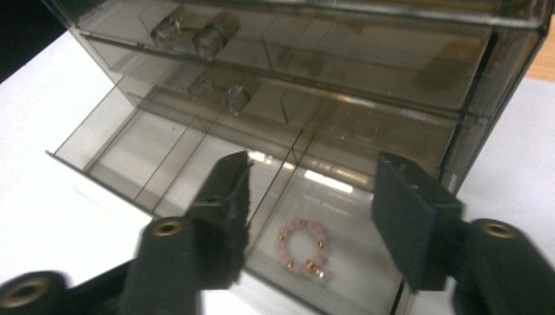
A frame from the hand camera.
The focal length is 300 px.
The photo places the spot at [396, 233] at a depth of 8.7 centimeters.
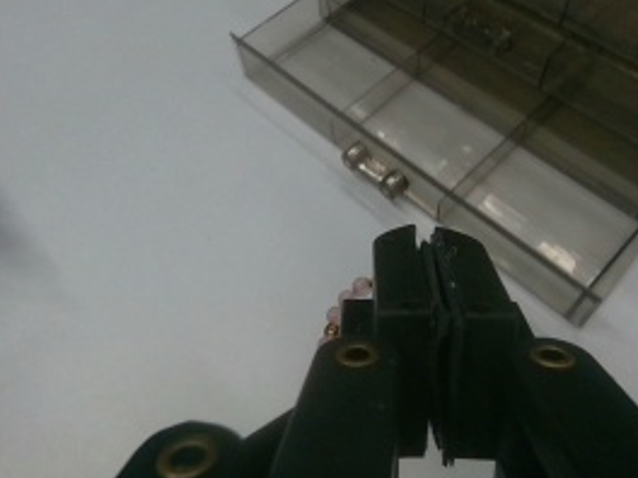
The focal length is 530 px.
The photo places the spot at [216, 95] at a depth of 30.7 centimeters.
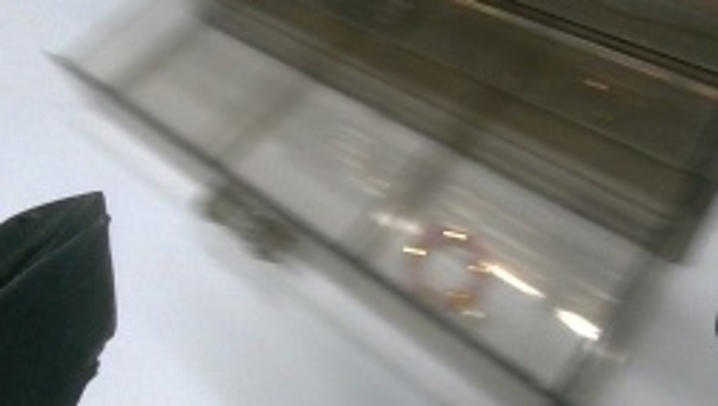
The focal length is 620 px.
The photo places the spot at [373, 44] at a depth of 21.3 centimeters.
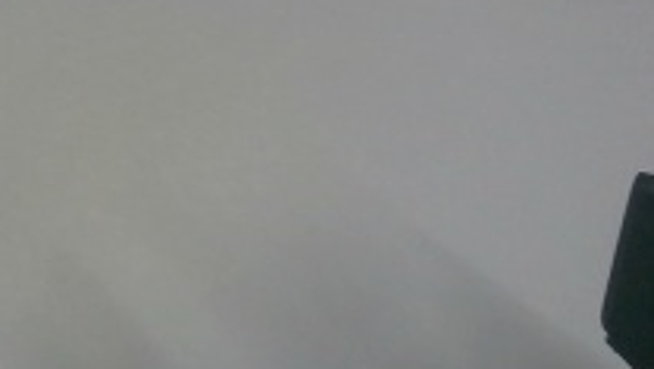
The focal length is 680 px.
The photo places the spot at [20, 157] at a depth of 20.4 centimeters.
